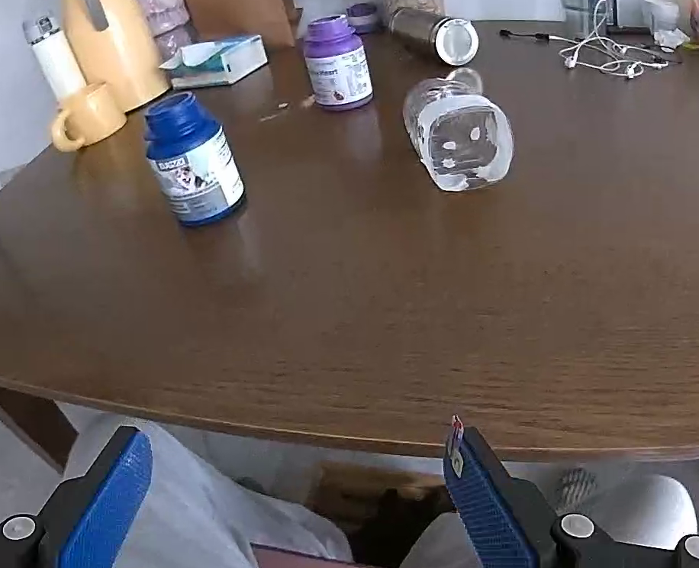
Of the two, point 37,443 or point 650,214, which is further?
point 37,443

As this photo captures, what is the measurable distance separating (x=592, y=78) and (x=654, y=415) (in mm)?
444

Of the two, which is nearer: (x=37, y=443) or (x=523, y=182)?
(x=523, y=182)

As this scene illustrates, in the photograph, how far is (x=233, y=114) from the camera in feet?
1.783

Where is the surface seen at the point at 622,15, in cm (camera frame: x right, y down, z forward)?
(50.2, -48.0, 63.6)

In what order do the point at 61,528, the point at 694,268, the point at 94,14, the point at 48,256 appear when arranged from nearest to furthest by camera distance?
1. the point at 61,528
2. the point at 694,268
3. the point at 48,256
4. the point at 94,14

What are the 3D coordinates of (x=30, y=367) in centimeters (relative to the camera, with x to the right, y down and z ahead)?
(-22.7, 5.9, 27.7)

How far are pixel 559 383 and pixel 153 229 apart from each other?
13.02 inches

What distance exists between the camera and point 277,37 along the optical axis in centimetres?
76.3

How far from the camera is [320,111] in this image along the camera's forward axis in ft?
1.617

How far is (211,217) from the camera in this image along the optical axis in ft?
1.166

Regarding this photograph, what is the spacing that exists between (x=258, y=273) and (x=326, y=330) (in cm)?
7.5

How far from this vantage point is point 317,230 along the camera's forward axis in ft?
1.067

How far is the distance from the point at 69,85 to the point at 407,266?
0.671 meters

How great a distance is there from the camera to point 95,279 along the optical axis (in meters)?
0.340

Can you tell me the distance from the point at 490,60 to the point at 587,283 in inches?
16.44

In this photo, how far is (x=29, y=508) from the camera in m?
0.969

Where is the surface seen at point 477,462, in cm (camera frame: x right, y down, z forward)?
(2.8, 3.7, 9.2)

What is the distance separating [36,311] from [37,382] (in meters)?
0.088

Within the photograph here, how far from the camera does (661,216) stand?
276 millimetres

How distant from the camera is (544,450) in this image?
18.3cm

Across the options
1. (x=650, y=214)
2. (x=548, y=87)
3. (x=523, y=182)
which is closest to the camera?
(x=650, y=214)

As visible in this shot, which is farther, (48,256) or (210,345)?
(48,256)
